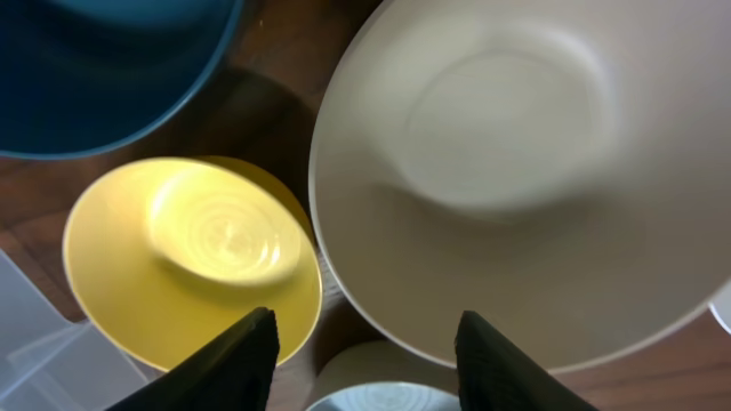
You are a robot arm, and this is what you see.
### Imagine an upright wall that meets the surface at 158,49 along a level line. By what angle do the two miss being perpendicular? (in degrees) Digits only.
7

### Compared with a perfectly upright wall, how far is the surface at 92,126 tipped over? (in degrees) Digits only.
15

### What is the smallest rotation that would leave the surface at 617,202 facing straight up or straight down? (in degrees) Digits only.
79

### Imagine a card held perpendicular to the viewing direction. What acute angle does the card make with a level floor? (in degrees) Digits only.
22

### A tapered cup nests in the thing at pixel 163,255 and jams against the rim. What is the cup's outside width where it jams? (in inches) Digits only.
4

